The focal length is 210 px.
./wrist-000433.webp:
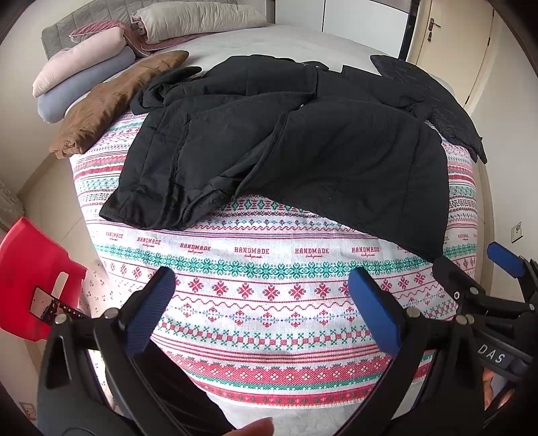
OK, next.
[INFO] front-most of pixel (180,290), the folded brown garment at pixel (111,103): Pixel (180,290).
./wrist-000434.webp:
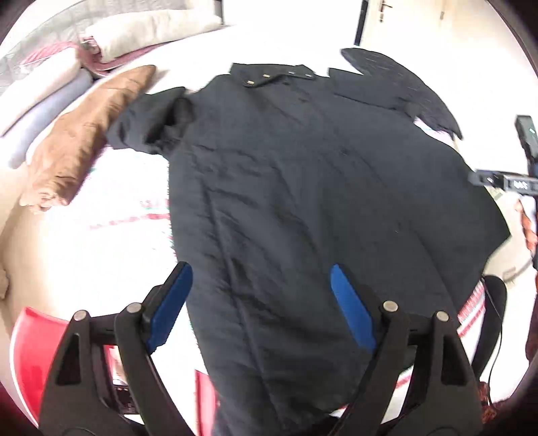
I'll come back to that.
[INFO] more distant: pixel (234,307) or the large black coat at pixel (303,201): The large black coat at pixel (303,201).
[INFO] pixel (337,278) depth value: 10.2 cm.
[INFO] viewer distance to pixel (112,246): 24.2 cm.
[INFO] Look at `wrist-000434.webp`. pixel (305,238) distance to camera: 24.8 cm.
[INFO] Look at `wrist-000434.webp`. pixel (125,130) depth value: 33.0 cm.
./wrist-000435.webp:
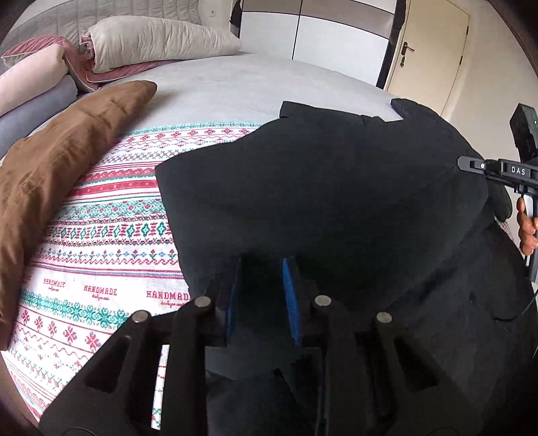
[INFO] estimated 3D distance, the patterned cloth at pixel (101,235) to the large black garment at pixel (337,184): 22.7 cm.
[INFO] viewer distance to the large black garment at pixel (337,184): 16.7 cm.
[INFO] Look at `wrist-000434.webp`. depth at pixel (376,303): 7.3 cm.
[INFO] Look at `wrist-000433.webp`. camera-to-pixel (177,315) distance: 19.9 cm.
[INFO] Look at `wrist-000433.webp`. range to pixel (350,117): 22.0 cm.
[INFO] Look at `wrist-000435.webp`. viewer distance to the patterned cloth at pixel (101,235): 15.9 cm.
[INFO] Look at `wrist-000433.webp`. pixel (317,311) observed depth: 19.7 cm.
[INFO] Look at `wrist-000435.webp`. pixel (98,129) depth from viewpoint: 22.6 cm.
